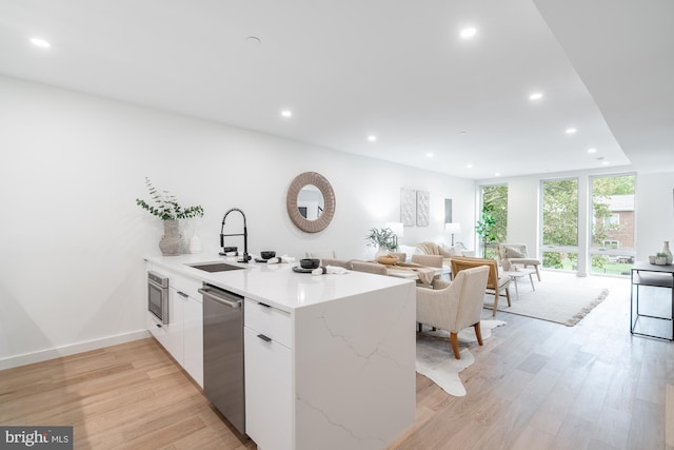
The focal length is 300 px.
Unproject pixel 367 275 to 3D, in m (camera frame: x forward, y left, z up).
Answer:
(2.15, -0.21, -0.36)

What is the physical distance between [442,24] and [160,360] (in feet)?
12.0

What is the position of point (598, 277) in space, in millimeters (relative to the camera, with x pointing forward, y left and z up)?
(7234, -6276, -1263)

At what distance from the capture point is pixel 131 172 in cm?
334

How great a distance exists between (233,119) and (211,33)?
71.5 inches

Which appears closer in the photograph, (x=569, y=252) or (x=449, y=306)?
(x=449, y=306)

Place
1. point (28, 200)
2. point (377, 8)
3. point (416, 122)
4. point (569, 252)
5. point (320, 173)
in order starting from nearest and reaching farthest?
point (377, 8) → point (28, 200) → point (416, 122) → point (320, 173) → point (569, 252)

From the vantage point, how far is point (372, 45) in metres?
2.28

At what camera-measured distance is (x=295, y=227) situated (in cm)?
489

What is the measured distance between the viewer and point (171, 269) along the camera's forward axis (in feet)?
8.73

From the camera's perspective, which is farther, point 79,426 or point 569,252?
point 569,252

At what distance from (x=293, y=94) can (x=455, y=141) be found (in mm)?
2991

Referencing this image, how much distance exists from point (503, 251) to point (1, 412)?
7.76 metres

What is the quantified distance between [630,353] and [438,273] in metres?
1.99

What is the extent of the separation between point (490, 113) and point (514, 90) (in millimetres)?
640

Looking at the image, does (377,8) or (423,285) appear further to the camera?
(423,285)

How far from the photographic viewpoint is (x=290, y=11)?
1.92 metres

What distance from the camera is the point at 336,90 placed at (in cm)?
306

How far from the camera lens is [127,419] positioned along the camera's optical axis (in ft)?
6.59

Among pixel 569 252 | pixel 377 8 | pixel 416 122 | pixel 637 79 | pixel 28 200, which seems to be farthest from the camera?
pixel 569 252

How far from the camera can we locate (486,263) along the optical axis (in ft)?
13.0

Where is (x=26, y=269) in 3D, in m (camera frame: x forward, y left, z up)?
(2.80, 2.88, -0.41)

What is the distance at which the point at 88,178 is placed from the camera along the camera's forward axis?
3.10 metres
